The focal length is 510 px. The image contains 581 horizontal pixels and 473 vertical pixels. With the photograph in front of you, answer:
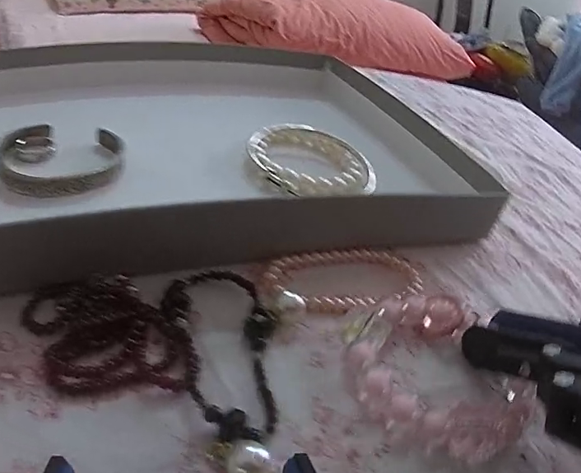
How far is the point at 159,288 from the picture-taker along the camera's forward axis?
18.7 centimetres

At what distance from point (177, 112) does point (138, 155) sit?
66 millimetres

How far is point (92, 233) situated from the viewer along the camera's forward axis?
0.164 m

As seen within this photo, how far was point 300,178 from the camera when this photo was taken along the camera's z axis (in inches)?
10.37

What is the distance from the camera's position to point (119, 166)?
239mm

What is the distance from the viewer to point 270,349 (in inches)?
7.00

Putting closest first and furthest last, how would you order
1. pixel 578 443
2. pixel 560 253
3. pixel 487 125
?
pixel 578 443, pixel 560 253, pixel 487 125

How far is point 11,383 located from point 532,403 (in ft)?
0.664

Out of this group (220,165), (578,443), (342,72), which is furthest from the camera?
(342,72)

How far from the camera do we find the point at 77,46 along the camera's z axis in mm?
308

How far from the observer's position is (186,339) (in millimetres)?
168

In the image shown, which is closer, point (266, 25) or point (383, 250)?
point (383, 250)

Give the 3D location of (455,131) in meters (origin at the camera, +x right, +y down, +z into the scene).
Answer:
(0.154, -0.101, 0.447)

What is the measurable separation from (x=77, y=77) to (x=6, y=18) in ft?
4.975

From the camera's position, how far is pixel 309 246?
0.222 meters

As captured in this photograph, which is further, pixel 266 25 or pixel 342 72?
pixel 266 25

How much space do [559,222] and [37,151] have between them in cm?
36.6

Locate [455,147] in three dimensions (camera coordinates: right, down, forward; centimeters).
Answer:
(10.6, -5.9, 30.8)

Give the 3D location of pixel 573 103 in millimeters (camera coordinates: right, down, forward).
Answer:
(1155, -584, 1772)

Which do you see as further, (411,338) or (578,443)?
(411,338)

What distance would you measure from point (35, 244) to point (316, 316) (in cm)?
10.9

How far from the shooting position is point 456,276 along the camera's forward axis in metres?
0.252
